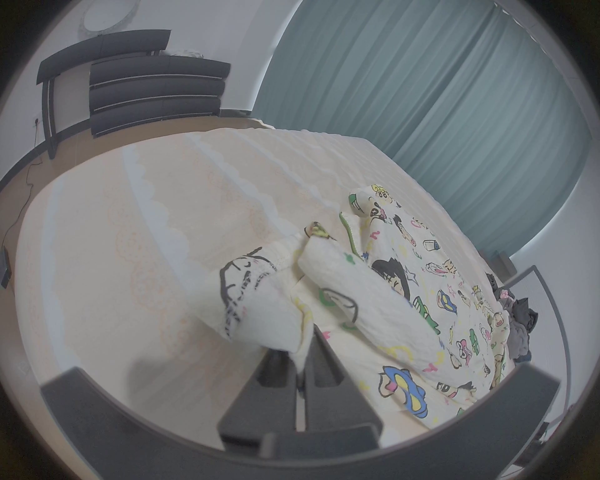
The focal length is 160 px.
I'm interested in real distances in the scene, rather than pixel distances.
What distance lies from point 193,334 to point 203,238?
54 millimetres

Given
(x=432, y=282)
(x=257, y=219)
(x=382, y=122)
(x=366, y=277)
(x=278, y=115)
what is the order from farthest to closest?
(x=278, y=115) → (x=382, y=122) → (x=432, y=282) → (x=257, y=219) → (x=366, y=277)

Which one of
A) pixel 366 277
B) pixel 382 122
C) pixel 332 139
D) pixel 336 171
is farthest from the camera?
pixel 382 122

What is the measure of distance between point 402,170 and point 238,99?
183.3cm

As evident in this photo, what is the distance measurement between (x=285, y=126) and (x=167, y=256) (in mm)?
2009

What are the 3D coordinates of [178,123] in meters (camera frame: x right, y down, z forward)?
(-1.048, -1.009, 0.996)

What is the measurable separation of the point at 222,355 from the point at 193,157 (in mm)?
169

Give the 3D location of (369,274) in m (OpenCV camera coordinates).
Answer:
(0.043, 0.021, 0.093)

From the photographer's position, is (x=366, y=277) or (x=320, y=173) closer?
(x=366, y=277)

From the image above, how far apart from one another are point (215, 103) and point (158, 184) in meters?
1.857

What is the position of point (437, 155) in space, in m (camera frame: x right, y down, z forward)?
(1.149, -0.701, 0.985)

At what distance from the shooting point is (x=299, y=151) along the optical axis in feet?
0.847

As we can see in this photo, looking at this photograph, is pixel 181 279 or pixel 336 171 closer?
pixel 181 279

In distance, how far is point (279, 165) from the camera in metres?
0.192

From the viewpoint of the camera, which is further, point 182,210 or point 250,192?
point 250,192

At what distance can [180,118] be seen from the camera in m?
1.065

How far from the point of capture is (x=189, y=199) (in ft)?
0.331

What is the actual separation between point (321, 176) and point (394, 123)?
1.442 metres

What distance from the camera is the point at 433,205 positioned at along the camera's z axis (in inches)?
25.07

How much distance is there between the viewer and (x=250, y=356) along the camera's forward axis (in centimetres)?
6.3

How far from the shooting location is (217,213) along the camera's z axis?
10.6 centimetres

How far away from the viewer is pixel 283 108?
147.8cm

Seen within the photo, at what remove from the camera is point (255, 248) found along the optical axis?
0.337 ft
